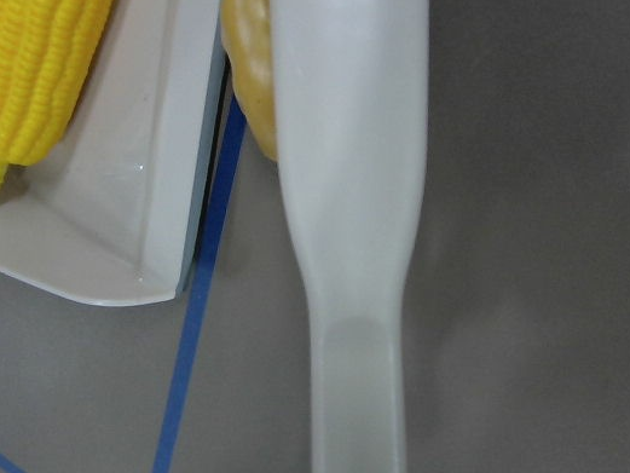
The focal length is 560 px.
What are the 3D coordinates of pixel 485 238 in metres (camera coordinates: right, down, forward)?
(0.060, 0.001, 0.198)

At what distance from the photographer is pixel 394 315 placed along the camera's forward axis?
4.56 inches

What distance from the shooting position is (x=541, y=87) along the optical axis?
182 mm

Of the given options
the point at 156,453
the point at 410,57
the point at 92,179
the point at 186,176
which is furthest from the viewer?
the point at 156,453

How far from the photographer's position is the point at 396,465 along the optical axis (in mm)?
119

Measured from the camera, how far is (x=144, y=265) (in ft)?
0.877

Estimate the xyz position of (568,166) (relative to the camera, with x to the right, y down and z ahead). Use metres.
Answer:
(0.083, -0.023, 0.182)

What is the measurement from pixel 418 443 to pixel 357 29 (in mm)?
173

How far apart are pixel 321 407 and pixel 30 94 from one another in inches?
7.59

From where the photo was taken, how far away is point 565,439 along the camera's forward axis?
19.8cm

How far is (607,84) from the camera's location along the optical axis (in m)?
0.173

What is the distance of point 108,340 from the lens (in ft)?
0.973

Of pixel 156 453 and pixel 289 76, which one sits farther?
pixel 156 453

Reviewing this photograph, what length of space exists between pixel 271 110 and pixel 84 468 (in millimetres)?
259

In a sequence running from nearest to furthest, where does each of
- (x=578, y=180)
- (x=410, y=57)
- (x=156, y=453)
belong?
(x=410, y=57) → (x=578, y=180) → (x=156, y=453)

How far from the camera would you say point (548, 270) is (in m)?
0.191

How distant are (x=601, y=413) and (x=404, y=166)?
0.442 feet

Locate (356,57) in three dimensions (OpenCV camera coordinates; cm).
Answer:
(0.8, -3.4, 10.6)

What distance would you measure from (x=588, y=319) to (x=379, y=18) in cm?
13.4

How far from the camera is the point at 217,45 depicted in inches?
8.89

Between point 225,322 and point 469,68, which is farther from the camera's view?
point 225,322

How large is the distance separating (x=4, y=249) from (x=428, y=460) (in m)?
0.211

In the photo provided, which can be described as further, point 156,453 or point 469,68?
point 156,453
